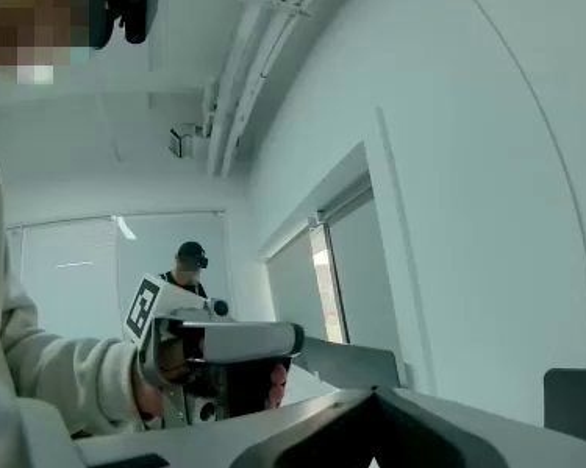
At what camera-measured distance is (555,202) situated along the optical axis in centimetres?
28.1

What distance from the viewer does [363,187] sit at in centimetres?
110.1

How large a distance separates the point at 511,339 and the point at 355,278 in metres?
0.870

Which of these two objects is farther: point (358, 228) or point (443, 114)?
point (358, 228)

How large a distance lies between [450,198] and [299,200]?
0.961m

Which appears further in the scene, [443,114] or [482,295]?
[443,114]

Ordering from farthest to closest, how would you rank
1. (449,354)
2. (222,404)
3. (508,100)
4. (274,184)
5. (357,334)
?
(274,184), (357,334), (449,354), (508,100), (222,404)

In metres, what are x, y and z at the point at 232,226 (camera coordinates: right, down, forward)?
(-0.638, -0.078, 2.592)

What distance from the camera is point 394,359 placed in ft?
1.894

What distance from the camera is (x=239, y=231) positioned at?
2605 mm

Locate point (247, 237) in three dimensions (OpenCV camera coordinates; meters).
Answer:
(-0.481, 0.037, 2.616)

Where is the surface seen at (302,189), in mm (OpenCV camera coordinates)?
(48, -255, 1386)

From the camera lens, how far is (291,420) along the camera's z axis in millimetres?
71

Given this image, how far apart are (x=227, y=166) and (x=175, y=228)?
2.610 feet

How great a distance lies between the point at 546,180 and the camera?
0.986 feet

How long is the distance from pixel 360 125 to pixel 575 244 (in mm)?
823

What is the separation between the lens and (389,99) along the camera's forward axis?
0.759 metres

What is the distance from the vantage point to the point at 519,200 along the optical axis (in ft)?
1.168

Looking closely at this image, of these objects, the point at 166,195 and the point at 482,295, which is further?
the point at 166,195

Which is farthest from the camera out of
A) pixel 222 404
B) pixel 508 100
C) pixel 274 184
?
pixel 274 184

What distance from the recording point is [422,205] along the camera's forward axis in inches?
24.30

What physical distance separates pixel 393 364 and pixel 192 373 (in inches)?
23.78

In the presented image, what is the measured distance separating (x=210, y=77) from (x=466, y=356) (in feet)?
8.268
